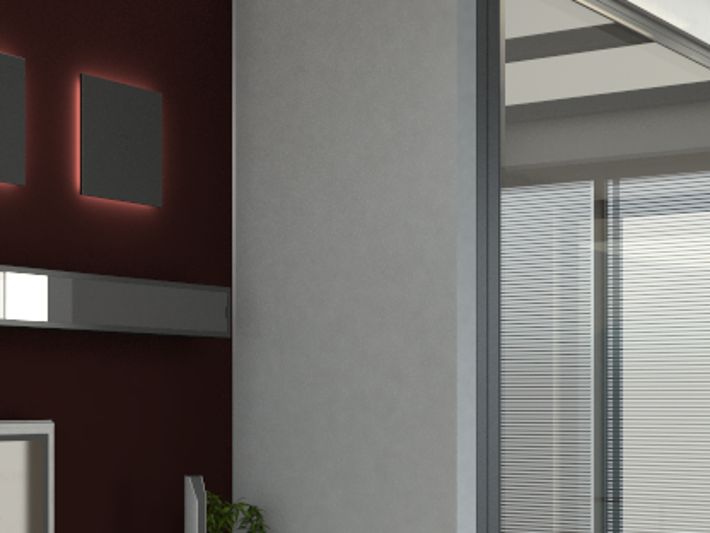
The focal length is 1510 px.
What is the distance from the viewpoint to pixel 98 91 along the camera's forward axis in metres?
8.64

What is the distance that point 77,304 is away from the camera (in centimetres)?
805

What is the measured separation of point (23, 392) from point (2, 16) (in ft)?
6.54

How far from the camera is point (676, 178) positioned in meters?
3.22

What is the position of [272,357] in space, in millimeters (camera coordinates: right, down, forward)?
(-518, 572, 9438)

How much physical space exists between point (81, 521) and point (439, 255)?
8.38 ft

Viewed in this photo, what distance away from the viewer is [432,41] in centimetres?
896

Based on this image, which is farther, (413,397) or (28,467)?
(413,397)

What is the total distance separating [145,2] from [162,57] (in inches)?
13.1

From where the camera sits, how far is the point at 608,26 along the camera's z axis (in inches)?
131

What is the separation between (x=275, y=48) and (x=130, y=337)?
6.86 ft

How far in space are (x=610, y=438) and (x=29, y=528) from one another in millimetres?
5170

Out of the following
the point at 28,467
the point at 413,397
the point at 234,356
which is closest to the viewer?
the point at 28,467

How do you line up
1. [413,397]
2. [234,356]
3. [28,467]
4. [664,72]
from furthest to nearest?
1. [234,356]
2. [413,397]
3. [28,467]
4. [664,72]

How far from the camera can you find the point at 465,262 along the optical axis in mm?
3485

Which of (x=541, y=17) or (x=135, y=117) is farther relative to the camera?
(x=135, y=117)

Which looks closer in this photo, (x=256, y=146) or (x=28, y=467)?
(x=28, y=467)

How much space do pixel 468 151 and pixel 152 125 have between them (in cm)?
573

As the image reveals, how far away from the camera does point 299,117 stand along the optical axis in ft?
31.0

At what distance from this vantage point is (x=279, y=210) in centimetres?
949

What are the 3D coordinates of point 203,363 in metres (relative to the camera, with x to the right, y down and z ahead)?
(-0.94, 0.60, 9.37)

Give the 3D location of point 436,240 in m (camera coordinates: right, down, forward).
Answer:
(0.47, -0.15, 8.84)

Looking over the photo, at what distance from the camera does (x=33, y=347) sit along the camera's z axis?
817cm
